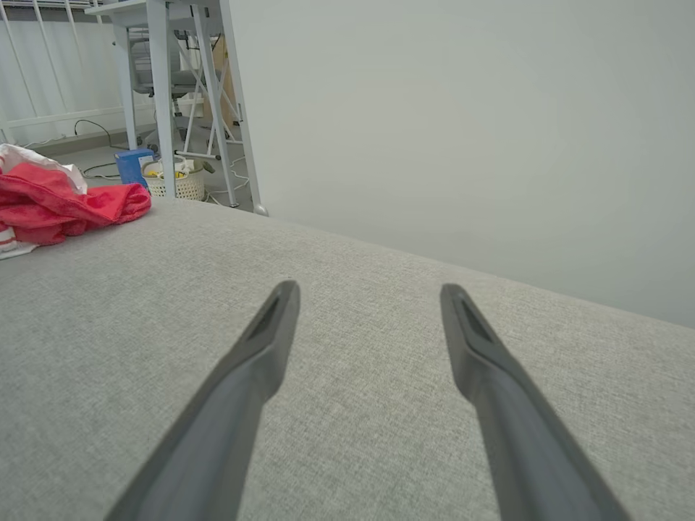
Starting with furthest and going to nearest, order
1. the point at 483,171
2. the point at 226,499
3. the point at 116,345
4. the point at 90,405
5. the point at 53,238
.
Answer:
the point at 483,171
the point at 53,238
the point at 116,345
the point at 90,405
the point at 226,499

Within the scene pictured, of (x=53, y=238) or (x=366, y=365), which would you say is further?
(x=53, y=238)

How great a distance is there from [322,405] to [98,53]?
3141 millimetres

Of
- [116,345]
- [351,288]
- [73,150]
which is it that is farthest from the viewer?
[73,150]

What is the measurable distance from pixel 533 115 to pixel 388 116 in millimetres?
202

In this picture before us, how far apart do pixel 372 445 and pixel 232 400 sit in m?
0.113

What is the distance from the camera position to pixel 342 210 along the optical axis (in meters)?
0.665

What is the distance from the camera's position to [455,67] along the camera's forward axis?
0.441m

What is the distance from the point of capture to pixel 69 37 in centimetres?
224.1

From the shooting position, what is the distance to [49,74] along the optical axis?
2245mm

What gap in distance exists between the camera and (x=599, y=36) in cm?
34.3

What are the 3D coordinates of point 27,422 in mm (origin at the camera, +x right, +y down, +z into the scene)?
(-165, 84, 180)

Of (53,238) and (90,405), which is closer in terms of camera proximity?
(90,405)

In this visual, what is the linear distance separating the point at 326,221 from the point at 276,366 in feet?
2.056

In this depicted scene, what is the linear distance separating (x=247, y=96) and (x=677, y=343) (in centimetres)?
72.9

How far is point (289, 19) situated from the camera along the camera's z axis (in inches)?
21.88

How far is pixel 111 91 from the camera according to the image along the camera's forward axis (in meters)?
2.510

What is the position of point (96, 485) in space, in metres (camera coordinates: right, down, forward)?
(-0.108, 0.097, 0.151)

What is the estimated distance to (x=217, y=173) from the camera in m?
1.907

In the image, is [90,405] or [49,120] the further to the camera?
[49,120]

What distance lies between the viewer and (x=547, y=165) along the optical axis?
0.425 m

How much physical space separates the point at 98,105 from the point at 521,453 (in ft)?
10.611

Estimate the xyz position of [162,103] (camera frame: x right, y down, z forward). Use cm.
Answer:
(-56.5, -47.9, 108.3)
